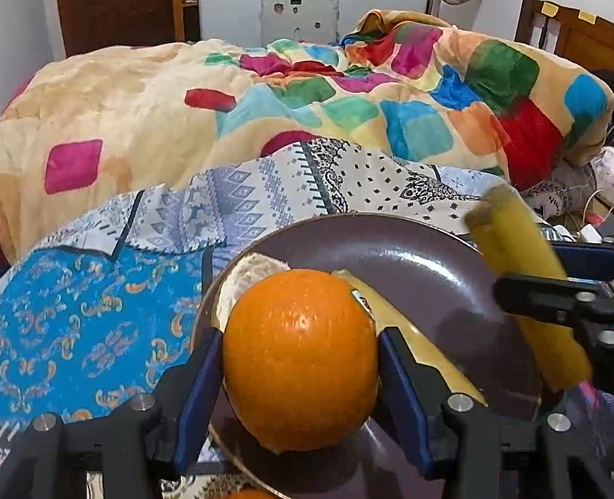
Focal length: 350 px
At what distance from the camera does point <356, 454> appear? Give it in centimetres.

From where the picture was taken, point <356, 454> is about 14.2 cm away.

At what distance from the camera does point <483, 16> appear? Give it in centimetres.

From where the picture was taken, point <483, 16> is about 139.1 cm away.

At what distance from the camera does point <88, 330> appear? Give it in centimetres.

From where the picture was taken, point <88, 330> is about 18.9 cm away.

